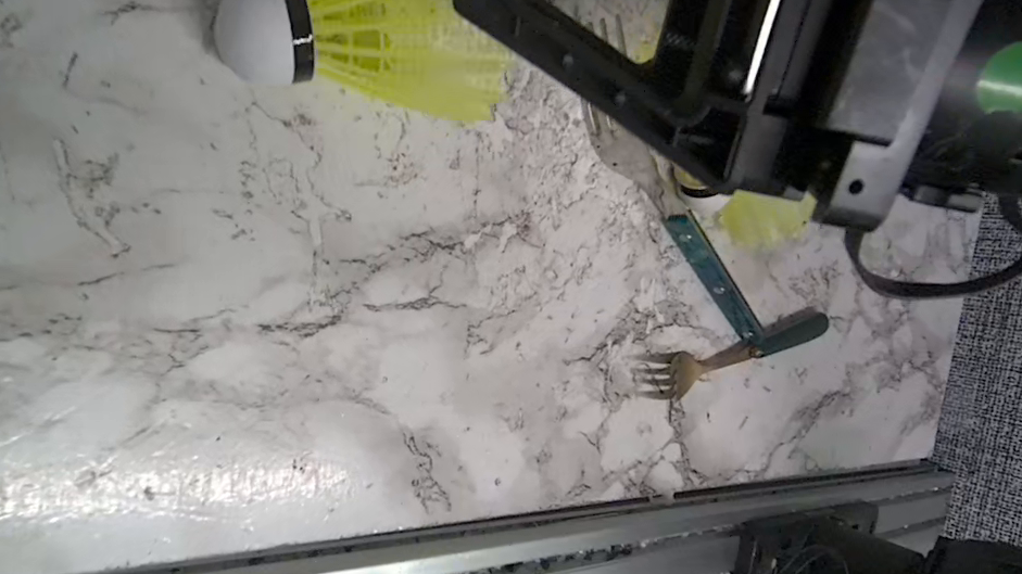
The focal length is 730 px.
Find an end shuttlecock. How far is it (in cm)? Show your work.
Pixel: (260, 18)
Edges: (213, 34), (311, 29)
Apparent size = √((311 − 213)² + (34 − 29)²) = 98 px
Real size ≈ 2.8 cm
Distance from the camera = focal length × real size ÷ apparent size = 730 × 2.8 ÷ 98 = 20.9 cm
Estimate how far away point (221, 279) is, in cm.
22.2
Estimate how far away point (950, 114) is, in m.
0.164
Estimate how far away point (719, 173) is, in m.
0.165
